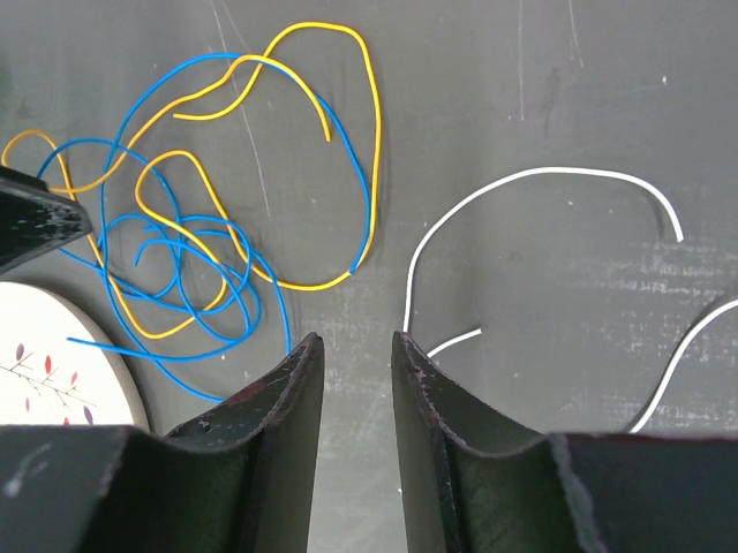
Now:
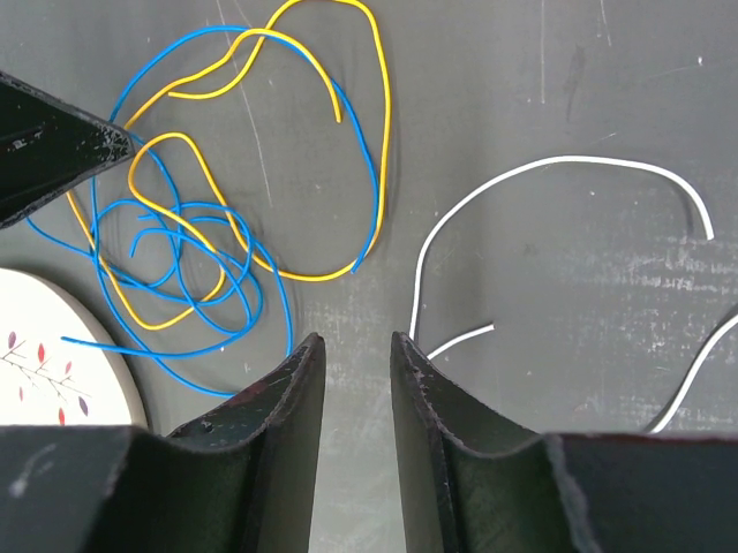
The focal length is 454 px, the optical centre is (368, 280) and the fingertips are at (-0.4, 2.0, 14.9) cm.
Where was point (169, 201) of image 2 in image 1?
[172, 214]
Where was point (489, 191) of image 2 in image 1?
[474, 202]
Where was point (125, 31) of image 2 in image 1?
[131, 57]
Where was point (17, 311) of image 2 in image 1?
[21, 320]
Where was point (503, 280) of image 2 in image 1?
[489, 286]
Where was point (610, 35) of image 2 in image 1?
[582, 57]
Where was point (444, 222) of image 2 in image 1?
[433, 232]
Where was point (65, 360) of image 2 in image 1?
[71, 370]
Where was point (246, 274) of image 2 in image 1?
[245, 284]
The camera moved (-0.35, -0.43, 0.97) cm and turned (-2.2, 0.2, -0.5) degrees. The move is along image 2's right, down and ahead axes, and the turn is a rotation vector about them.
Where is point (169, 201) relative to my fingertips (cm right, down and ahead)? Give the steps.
In image 1: (172, 214)
Lens distortion: small
With the camera's turn undone = (172, 214) rotated by (2.2, -0.2, 0.5) degrees = (170, 194)
Parallax in y = 194 − 201 = -7 px, too small to triangulate
Depth by eye ≈ 23.2 cm
Right of the camera = (x − centre x) × depth / focal length = (169 − 368) × 23.2 / 454 = -10.2 cm
Down from the camera = (y − centre y) × depth / focal length = (201 − 280) × 23.2 / 454 = -4.0 cm
From the fingertips = (right, down, depth) − fingertips = (-10.2, -4.0, 23.2) − (-0.4, 2.0, 14.9) = (-9.8, -6.0, 8.3) cm
Between the fingers? no
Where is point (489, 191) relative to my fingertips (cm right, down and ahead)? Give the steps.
In image 1: (474, 202)
Lens distortion: small
With the camera's turn undone = (474, 202) rotated by (2.2, -0.2, 0.5) degrees = (474, 185)
Parallax in x = 474 − 489 = -15 px
Pixels from centre = 474 − 368 = 106 px
Depth = (focal length × move right − pixels from centre × move ahead) / parallax = (454 × (-0.35) − 106 × 0.97) / (-15) = (-158.9 − 102.82) / (-15) = -261.72 / (-15) = 17.4 cm
Right of the camera = (x − centre x) × depth / focal length = (489 − 368) × 17.4 / 454 = 4.6 cm
Down from the camera = (y − centre y) × depth / focal length = (191 − 280) × 17.4 / 454 = -3.4 cm
From the fingertips = (right, down, depth) − fingertips = (4.6, -3.4, 17.4) − (-0.4, 2.0, 14.9) = (5.0, -5.4, 2.5) cm
Between the fingers? no
